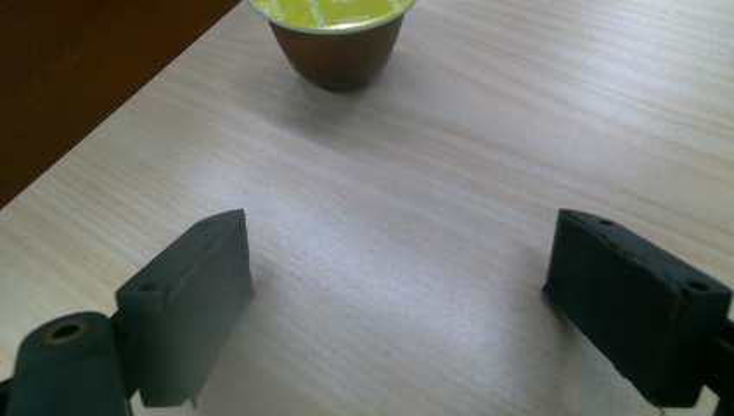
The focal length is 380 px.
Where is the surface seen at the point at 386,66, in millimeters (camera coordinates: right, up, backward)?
(8, 53, -141)

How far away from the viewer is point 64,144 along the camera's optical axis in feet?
0.40

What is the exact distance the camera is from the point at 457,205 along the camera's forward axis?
0.11 meters

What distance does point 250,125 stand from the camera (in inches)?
5.07

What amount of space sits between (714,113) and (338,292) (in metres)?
0.14

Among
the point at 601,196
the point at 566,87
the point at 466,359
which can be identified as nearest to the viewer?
the point at 466,359

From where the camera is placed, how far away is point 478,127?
12.7cm

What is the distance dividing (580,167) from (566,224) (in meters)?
0.05

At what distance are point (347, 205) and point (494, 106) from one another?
64mm

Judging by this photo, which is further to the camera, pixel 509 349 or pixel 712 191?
pixel 712 191

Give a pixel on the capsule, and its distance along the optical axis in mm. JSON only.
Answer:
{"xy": [340, 40], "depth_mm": 103}

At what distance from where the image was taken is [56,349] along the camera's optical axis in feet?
0.16

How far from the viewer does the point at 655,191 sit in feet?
0.38

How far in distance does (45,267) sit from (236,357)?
62 millimetres

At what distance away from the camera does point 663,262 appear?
6.3 cm

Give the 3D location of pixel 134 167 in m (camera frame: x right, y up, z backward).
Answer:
(-0.075, 0.013, -0.121)

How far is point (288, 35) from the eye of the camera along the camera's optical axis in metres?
0.10
